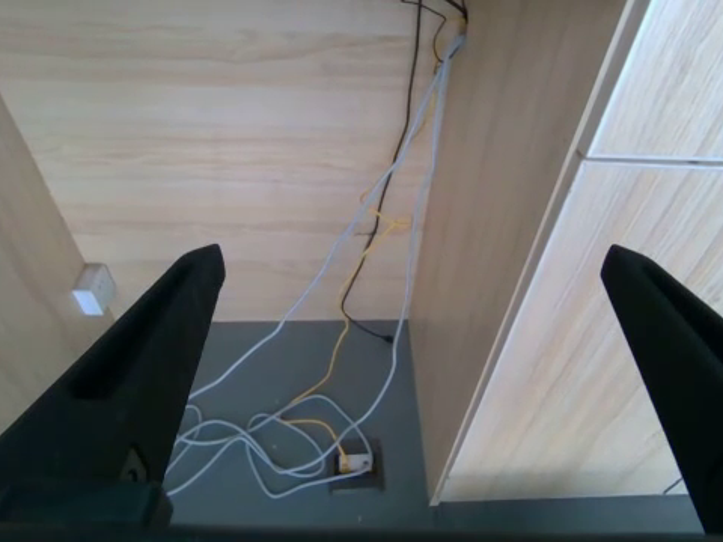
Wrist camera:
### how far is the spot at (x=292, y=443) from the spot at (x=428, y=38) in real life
0.823 meters

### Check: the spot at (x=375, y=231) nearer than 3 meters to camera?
yes

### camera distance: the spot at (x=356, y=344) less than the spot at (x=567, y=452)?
no

